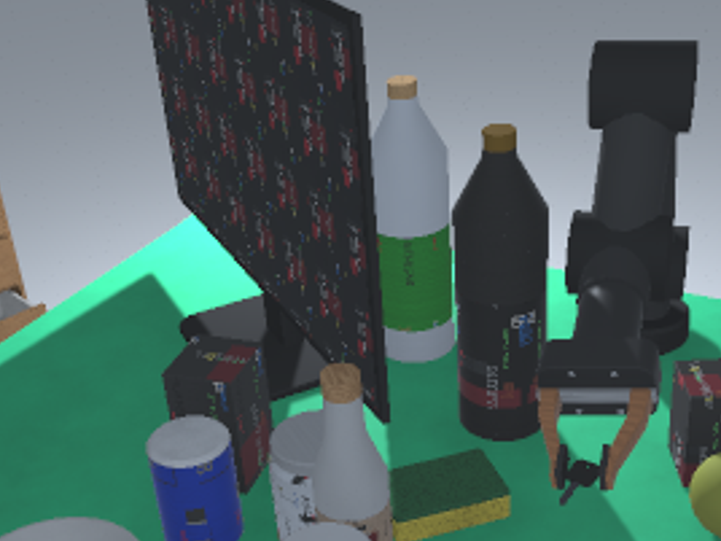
Q1. Measure the straight-line distance from the can at (195, 485) to the spot at pixel (176, 367). (in cm) Format: JSON
A1. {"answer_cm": 13}

Q2. What's the depth of the can at (195, 485) in this frame in cm? Format: JSON
A2. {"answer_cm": 98}

Q3. depth of the spot at pixel (620, 370)
(in cm) Format: JSON
A3. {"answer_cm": 92}

Q4. Depth of the spot at pixel (531, 235) from the viewer in cm? Format: JSON
A4. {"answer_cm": 105}

